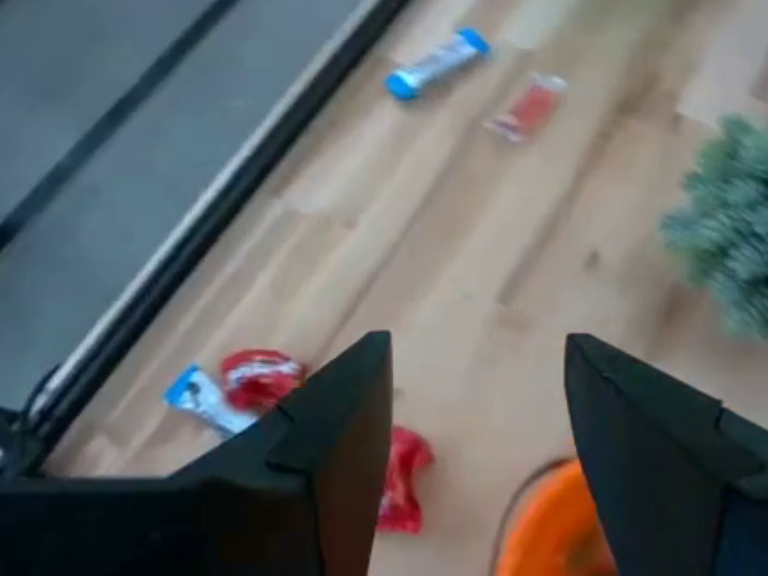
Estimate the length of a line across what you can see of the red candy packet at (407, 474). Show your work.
Real size ≈ 6.3 cm
Opposite edges: (399, 531), (414, 433)
Size in pixels = √((414 − 399)² + (531 − 433)²) = 99 px
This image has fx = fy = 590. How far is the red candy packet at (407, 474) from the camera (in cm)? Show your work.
Depth = focal length × real size ÷ size in pixels = 590 × 6.3 ÷ 99 = 37.5 cm
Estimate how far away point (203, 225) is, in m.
0.499
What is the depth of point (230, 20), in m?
1.752
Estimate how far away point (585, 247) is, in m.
0.460
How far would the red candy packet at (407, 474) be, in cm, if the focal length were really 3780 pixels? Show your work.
Depth = focal length × real size ÷ size in pixels = 3780 × 6.3 ÷ 99 = 240.5 cm
